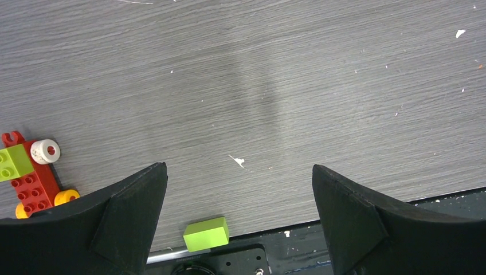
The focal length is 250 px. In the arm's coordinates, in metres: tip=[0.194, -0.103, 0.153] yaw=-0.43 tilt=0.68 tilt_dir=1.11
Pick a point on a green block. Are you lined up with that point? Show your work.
Green block: at (206, 234)
Where the gripper would land if lowered vertically: (237, 131)
Error right in the picture ≈ -0.038 m
Error up in the picture ≈ -0.121 m
Picture right, in the arm's axes = (cos(yaw), sin(yaw)) = (cos(-0.43), sin(-0.43)) = (0.909, -0.417)
Picture up, in the arm's axes = (-sin(yaw), cos(yaw)) = (0.417, 0.909)
Move = error right × picture right + error up × picture up = -0.038 × (0.909, -0.417) + (-0.121) × (0.417, 0.909) = (-0.085, -0.094) m
Target = tip + move = (0.194, -0.103) + (-0.085, -0.094) = (0.109, -0.197) m
Length of the move = √((-0.085)² + (-0.094)²) = 0.127 m
Lined up (within 0.02 m)? 0.127 ≥ 0.02, so no
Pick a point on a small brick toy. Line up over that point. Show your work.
Small brick toy: at (27, 157)
Where the gripper would land if lowered vertically: (237, 131)
Error right in the picture ≈ -0.225 m
Error up in the picture ≈ -0.023 m
Picture right, in the arm's axes = (cos(yaw), sin(yaw)) = (cos(-0.43), sin(-0.43)) = (0.909, -0.417)
Picture up, in the arm's axes = (-sin(yaw), cos(yaw)) = (0.417, 0.909)
Move = error right × picture right + error up × picture up = -0.225 × (0.909, -0.417) + (-0.023) × (0.417, 0.909) = (-0.214, 0.073) m
Target = tip + move = (0.194, -0.103) + (-0.214, 0.073) = (-0.020, -0.030) m
Length of the move = √((-0.214)² + 0.073²) = 0.226 m
Lined up before moving (within 0.02 m)? 0.226 ≥ 0.02, so no
